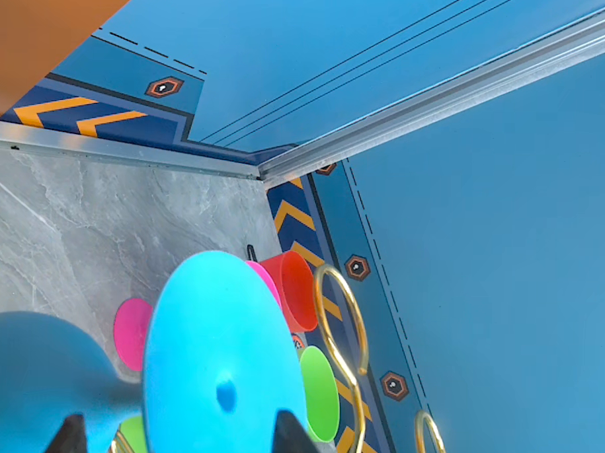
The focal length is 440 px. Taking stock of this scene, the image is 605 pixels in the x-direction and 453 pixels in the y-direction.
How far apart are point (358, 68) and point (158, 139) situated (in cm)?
29.1

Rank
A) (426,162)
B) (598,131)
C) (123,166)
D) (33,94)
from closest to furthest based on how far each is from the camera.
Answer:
(33,94) → (123,166) → (598,131) → (426,162)

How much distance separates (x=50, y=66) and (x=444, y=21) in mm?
462

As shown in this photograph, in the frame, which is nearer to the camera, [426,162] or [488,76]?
[488,76]

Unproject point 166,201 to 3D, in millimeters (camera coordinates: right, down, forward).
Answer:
(-192, -32, 598)

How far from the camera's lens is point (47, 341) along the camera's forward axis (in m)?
0.159

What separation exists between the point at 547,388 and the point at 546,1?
20.04 inches

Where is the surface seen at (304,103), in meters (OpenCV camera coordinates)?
(-0.002, -0.176, 0.687)

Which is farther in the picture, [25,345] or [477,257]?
[477,257]

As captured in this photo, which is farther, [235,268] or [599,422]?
[599,422]

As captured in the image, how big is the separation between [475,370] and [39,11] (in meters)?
0.793

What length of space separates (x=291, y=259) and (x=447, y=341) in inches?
16.61

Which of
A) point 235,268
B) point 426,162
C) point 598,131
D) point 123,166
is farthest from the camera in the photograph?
point 426,162

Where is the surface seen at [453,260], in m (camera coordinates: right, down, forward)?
(0.233, 0.048, 0.837)

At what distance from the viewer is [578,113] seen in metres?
0.764

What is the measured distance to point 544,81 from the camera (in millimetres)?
779

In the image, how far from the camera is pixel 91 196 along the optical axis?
47.6 centimetres

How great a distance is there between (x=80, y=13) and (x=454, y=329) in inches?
28.91

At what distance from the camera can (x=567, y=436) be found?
0.786 m

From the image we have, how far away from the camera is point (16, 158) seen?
395 mm

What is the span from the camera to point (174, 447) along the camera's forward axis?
0.106 m

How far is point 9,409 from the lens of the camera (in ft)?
0.470

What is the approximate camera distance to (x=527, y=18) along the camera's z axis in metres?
0.666
